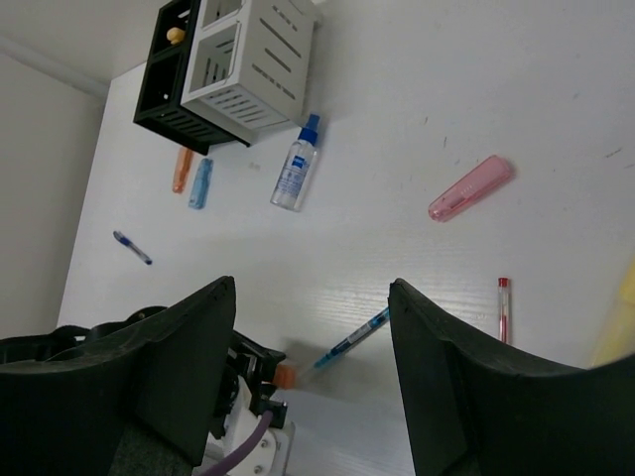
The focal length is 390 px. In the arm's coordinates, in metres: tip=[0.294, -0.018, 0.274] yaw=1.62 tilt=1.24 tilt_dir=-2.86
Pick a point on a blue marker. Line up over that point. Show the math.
Blue marker: pixel (340, 349)
Where the gripper would land: (480, 326)
Error right in the picture ≈ -0.147 m
Error up in the picture ≈ -0.019 m
Picture right, in the arm's axes = (cos(yaw), sin(yaw)) = (cos(1.62), sin(1.62)) = (-0.049, 0.999)
Picture up, in the arm's axes = (-sin(yaw), cos(yaw)) = (-0.999, -0.049)
Move = error right × picture right + error up × picture up = -0.147 × (-0.049, 0.999) + (-0.019) × (-0.999, -0.049) = (0.026, -0.146) m
Goal = tip + move = (0.294, -0.018) + (0.026, -0.146) = (0.320, -0.164) m
Length of the move = √(0.026² + (-0.146)²) = 0.148 m
Lined up already (within 0.02 m)? 0.148 ≥ 0.02, so no
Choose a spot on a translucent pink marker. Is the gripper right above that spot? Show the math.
Translucent pink marker: pixel (494, 173)
Where the gripper would land: (480, 326)
Error right in the picture ≈ 0.033 m
Error up in the picture ≈ 0.139 m
Picture right, in the arm's axes = (cos(yaw), sin(yaw)) = (cos(1.62), sin(1.62)) = (-0.049, 0.999)
Picture up, in the arm's axes = (-sin(yaw), cos(yaw)) = (-0.999, -0.049)
Move = error right × picture right + error up × picture up = 0.033 × (-0.049, 0.999) + 0.139 × (-0.999, -0.049) = (-0.140, 0.026) m
Goal = tip + move = (0.294, -0.018) + (-0.140, 0.026) = (0.154, 0.008) m
Length of the move = √((-0.140)² + 0.026²) = 0.142 m
Lined up (within 0.02 m)? 0.142 ≥ 0.02, so no
